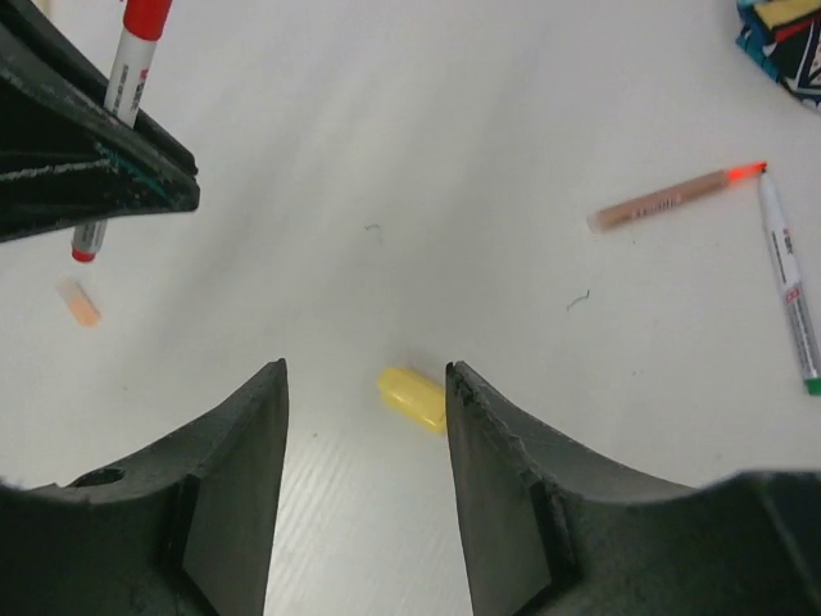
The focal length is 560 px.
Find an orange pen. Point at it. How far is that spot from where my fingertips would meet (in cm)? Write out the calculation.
Where the fingertips would meet: at (365, 372), depth: about 15.0 cm
Orange pen: at (701, 186), depth: about 32.1 cm
Forward = object depth - fingertip depth = 32.1 - 15.0 = 17.1 cm
Right of the fingertips: about 19.3 cm
Down from the fingertips: about -8.8 cm
Straight-line distance = sqrt(forward^2 + right^2 + down^2) = sqrt(17.1^2 + 19.3^2 + (-8.8)^2) = 27.2 cm
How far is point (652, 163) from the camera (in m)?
0.339
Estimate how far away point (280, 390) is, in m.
0.133
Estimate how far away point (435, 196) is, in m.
0.361
